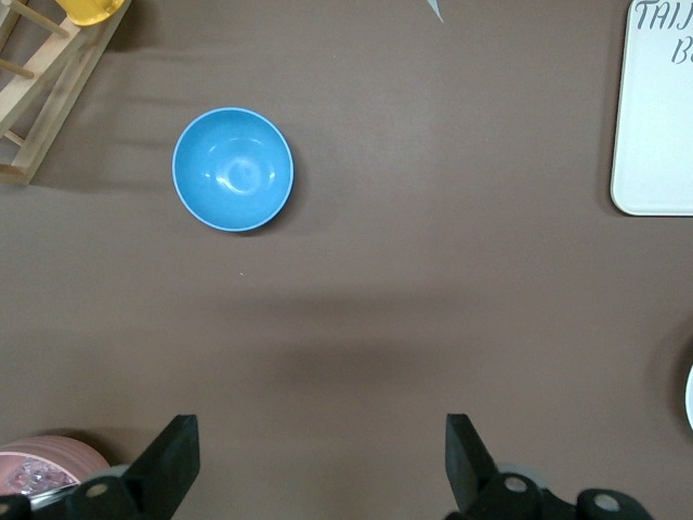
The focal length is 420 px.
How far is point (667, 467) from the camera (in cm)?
56.8
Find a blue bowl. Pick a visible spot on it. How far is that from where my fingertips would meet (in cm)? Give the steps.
Where the fingertips would meet: pixel (323, 423), depth ≈ 16.4 cm
Blue bowl: pixel (232, 156), depth ≈ 49.7 cm
Forward = object depth − fingertip depth = 49.7 − 16.4 = 33.3 cm
Right of the fingertips ≈ -13.0 cm
Down from the fingertips ≈ -19.1 cm
Distance = √(forward² + right² + down²) = √(33.3² + (-13.0)² + (-19.1)²) = 40.5 cm
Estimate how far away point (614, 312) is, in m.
0.538
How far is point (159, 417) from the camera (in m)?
0.560
